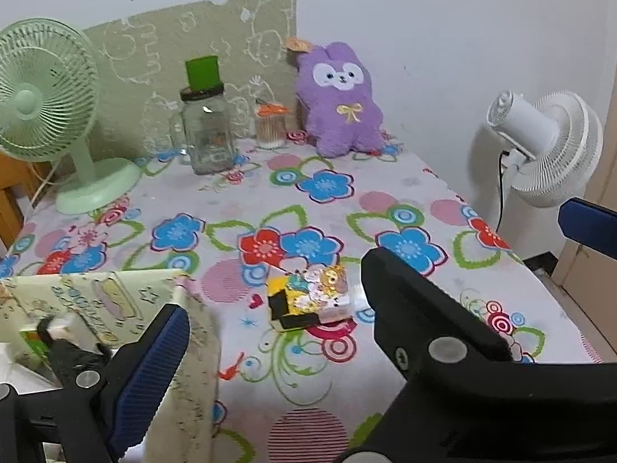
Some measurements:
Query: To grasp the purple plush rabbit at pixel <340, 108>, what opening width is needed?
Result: 0.114 m.
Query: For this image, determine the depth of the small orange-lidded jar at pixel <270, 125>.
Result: 0.589 m.
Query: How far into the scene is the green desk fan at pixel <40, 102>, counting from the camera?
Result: 0.336 m.
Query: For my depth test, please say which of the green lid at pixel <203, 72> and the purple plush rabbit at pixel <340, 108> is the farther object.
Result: The purple plush rabbit.
